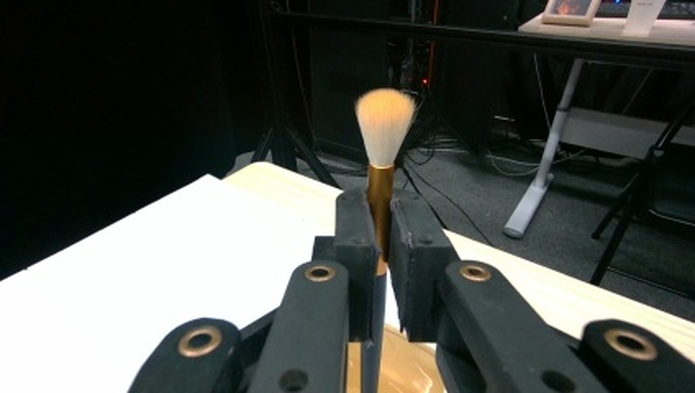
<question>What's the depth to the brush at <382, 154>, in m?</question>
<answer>The brush at <382, 154> sits about 0.094 meters away.</answer>
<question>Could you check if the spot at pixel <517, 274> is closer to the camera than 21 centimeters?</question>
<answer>No</answer>
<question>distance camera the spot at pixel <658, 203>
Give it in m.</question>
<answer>Estimated at 0.833 meters.</answer>
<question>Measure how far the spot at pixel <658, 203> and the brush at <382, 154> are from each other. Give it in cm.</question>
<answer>Straight line: 103.6 centimeters.</answer>
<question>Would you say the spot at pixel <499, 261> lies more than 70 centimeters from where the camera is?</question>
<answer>No</answer>
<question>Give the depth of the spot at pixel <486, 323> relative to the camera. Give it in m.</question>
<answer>0.056 meters from the camera.</answer>
